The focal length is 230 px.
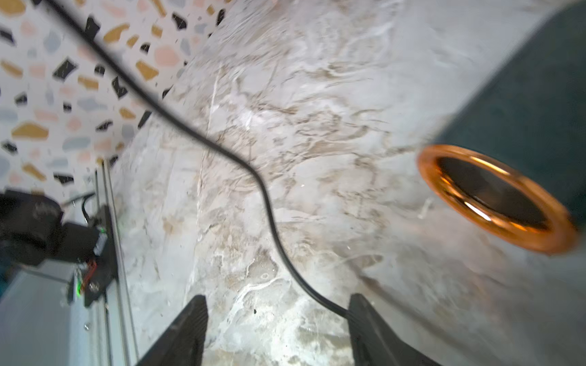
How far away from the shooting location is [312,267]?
203 mm

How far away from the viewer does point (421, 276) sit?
164 mm

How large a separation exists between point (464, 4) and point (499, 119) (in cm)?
18.9

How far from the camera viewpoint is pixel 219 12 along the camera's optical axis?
24.86 inches

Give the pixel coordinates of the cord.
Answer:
(203,140)

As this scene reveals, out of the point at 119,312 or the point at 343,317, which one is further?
the point at 119,312

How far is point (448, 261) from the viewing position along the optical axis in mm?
161

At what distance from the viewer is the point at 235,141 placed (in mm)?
331

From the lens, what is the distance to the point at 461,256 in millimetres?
159

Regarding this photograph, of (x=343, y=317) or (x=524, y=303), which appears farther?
(x=343, y=317)

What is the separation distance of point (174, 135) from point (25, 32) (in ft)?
1.235

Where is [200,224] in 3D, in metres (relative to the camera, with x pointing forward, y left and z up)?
(0.297, 0.124, -0.051)

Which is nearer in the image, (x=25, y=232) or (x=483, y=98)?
(x=483, y=98)

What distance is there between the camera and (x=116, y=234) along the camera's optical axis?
40.1cm

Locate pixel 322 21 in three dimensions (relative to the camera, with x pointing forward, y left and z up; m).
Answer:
(0.340, -0.043, 0.226)

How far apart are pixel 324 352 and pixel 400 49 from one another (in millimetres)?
276

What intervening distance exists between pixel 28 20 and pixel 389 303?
0.770 meters

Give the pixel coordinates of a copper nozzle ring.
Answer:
(497, 200)

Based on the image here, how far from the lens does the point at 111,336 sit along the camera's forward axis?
0.298 meters
